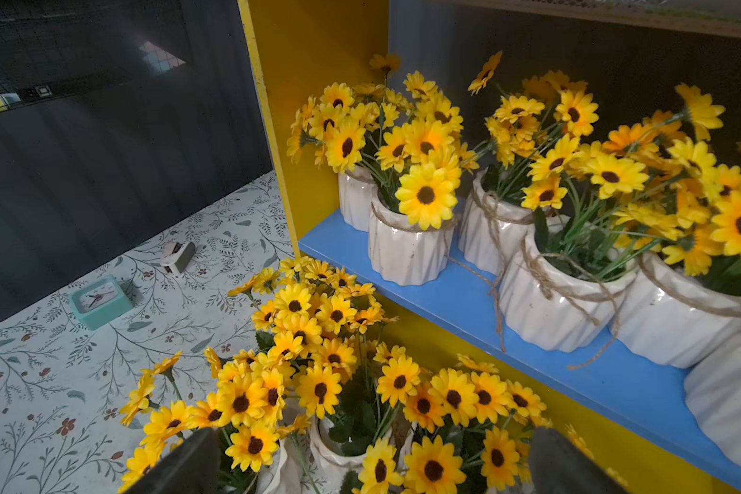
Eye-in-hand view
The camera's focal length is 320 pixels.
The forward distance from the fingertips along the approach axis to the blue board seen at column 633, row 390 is 13.6 centimetres.
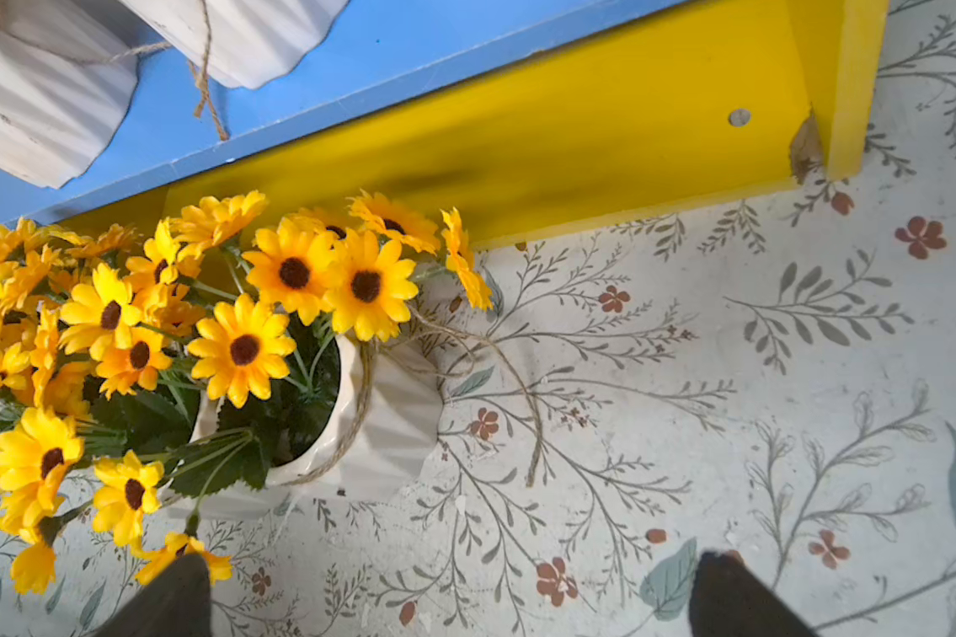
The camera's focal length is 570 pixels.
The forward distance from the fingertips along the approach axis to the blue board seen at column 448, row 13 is 16.5 centimetres.
